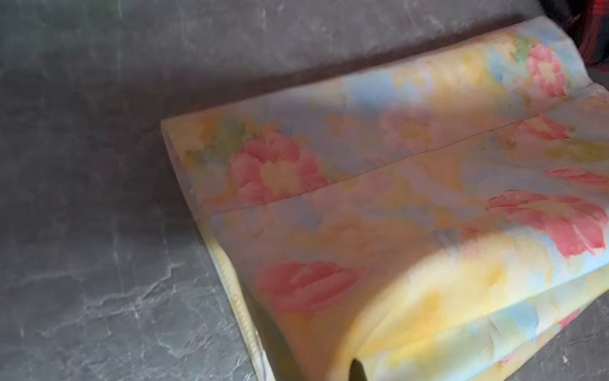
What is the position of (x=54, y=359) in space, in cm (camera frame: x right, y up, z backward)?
(-10.7, -6.8, -16.9)

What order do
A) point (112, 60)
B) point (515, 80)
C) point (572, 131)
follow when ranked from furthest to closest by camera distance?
point (515, 80) → point (572, 131) → point (112, 60)

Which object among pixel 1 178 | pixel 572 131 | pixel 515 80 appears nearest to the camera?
pixel 1 178

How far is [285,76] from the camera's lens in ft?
0.75

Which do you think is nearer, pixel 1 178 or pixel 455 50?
pixel 1 178

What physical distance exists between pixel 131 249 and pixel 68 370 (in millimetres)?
53

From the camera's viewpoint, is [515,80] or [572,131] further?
[515,80]

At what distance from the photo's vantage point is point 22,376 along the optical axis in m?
0.17

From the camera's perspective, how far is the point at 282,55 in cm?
23.0

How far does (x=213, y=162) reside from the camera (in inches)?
7.61

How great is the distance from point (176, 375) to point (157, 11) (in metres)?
0.18

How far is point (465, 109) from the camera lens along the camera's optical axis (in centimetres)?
26.5

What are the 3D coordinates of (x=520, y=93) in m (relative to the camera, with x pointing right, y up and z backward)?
(0.186, 0.078, -0.289)

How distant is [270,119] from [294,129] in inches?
0.58

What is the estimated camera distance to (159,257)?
19.0cm

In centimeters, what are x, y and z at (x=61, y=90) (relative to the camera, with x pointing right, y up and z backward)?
(-11.4, 4.5, -18.1)

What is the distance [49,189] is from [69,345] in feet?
0.22

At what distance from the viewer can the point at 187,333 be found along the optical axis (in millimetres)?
191

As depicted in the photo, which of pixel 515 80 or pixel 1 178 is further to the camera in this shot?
pixel 515 80

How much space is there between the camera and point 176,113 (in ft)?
0.66

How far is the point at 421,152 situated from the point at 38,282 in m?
0.21

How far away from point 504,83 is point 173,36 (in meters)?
0.25

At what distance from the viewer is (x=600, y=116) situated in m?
0.28
